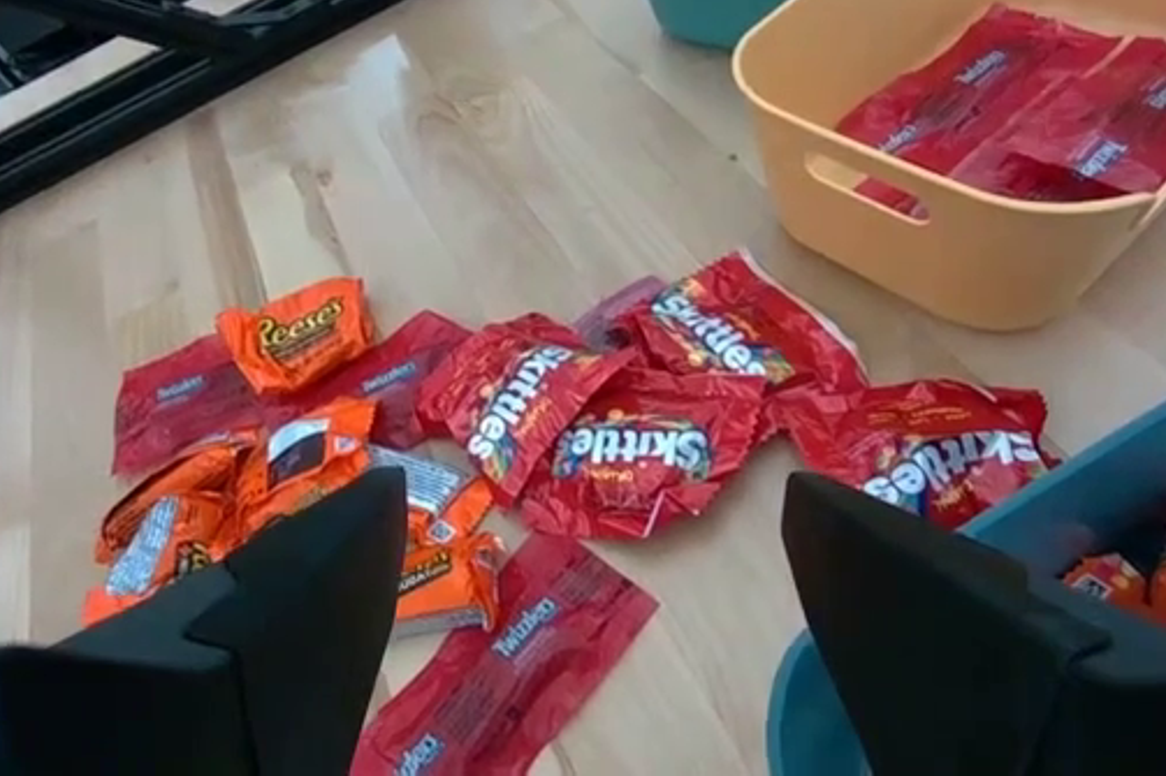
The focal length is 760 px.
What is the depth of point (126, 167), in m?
0.520
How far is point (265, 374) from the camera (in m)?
0.335
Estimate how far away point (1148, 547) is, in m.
0.211
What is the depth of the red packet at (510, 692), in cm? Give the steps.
Real size: about 4.7 cm
Edges: (449, 640), (558, 733)
Apparent size = sqrt((558 - 449)^2 + (733 - 640)^2) = 143 px
Depth = focal length * real size / apparent size = 760 * 4.7 / 143 = 25.0 cm
